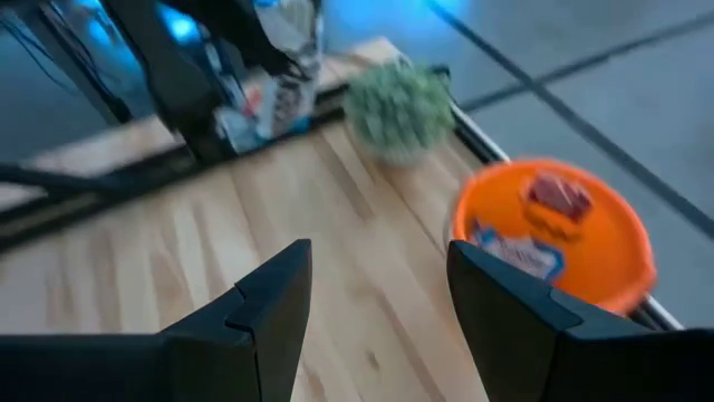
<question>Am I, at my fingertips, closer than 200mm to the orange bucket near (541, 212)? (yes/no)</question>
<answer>No</answer>
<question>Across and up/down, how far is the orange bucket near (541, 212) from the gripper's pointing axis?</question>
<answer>Right: 203mm, down: 106mm</answer>
